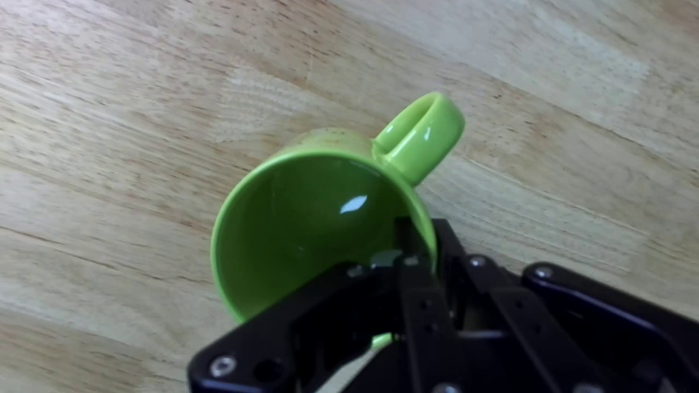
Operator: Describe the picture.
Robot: A black gripper reaches over the rim of a green mug on a light wooden surface.
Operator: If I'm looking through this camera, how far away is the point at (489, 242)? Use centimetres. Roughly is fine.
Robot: 27 cm
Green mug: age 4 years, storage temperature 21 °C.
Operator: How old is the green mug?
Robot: The green mug is 4 years old.
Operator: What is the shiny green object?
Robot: It is a mug with a handle.
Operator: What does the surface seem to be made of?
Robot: Light-colored wood
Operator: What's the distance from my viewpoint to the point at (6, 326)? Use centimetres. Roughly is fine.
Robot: 27 cm
